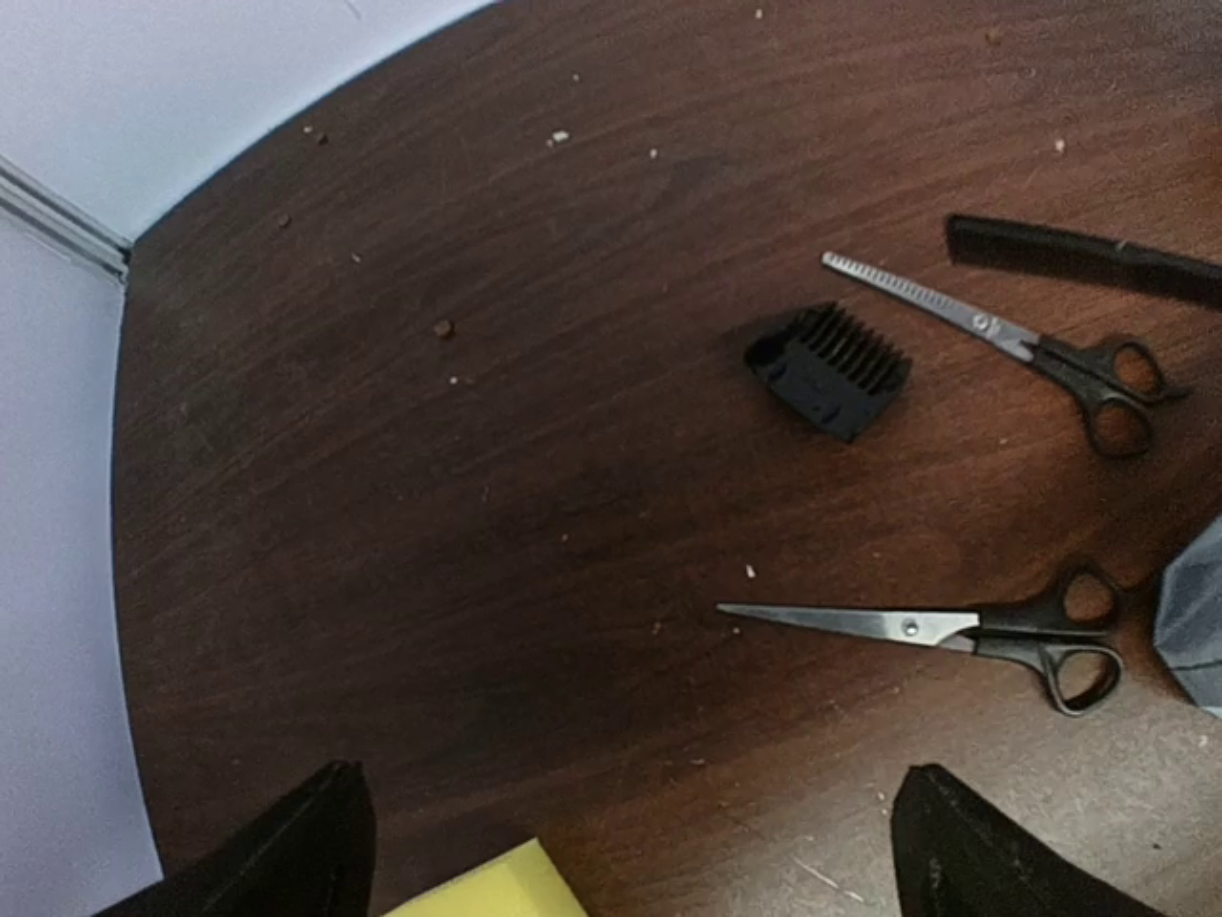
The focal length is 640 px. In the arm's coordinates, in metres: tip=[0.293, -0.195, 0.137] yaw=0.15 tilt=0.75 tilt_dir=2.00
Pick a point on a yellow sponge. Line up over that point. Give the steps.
Yellow sponge: at (480, 889)
Going straight down, the gripper lands at: (726, 730)
Offset right in the image ≈ -0.081 m
Offset up in the image ≈ -0.059 m
Image right, in the arm's axes = (cos(yaw), sin(yaw)) = (cos(0.15), sin(0.15)) = (0.989, 0.149)
Image up, in the arm's axes = (-sin(yaw), cos(yaw)) = (-0.149, 0.989)
Move = offset right × image right + offset up × image up = -0.081 × (0.989, 0.149) + (-0.059) × (-0.149, 0.989) = (-0.071, -0.070) m
New position = tip + move = (0.293, -0.195) + (-0.071, -0.070) = (0.222, -0.265) m
Length of the move = √((-0.071)² + (-0.070)²) = 0.100 m
Already lined up (within 0.02 m)? 0.100 ≥ 0.02, so no
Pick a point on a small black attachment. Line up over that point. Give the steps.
Small black attachment: at (831, 369)
Going straight down, the gripper lands at: (726, 730)
Offset right in the image ≈ 0.045 m
Offset up in the image ≈ 0.128 m
Image right, in the arm's axes = (cos(yaw), sin(yaw)) = (cos(0.15), sin(0.15)) = (0.989, 0.149)
Image up, in the arm's axes = (-sin(yaw), cos(yaw)) = (-0.149, 0.989)
Move = offset right × image right + offset up × image up = 0.045 × (0.989, 0.149) + 0.128 × (-0.149, 0.989) = (0.025, 0.133) m
New position = tip + move = (0.293, -0.195) + (0.025, 0.133) = (0.318, -0.062) m
Length of the move = √(0.025² + 0.133²) = 0.135 m
Already lined up (within 0.02 m)? 0.135 ≥ 0.02, so no
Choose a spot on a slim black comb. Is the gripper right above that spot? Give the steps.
Slim black comb: at (1089, 258)
Going straight down, the gripper lands at: (726, 730)
Offset right in the image ≈ 0.168 m
Offset up in the image ≈ 0.176 m
Image right, in the arm's axes = (cos(yaw), sin(yaw)) = (cos(0.15), sin(0.15)) = (0.989, 0.149)
Image up, in the arm's axes = (-sin(yaw), cos(yaw)) = (-0.149, 0.989)
Move = offset right × image right + offset up × image up = 0.168 × (0.989, 0.149) + 0.176 × (-0.149, 0.989) = (0.140, 0.199) m
New position = tip + move = (0.293, -0.195) + (0.140, 0.199) = (0.433, 0.004) m
Length of the move = √(0.140² + 0.199²) = 0.243 m
Lined up (within 0.02 m)? 0.243 ≥ 0.02, so no
